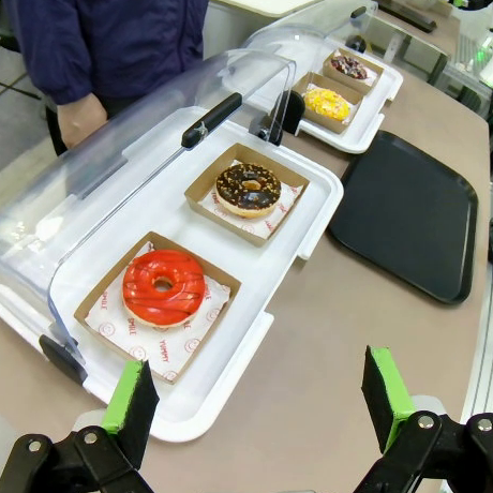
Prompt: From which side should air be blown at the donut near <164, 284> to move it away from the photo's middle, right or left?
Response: Right

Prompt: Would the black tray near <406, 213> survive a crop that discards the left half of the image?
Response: Yes

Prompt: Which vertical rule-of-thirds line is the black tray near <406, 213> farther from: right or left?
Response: Left

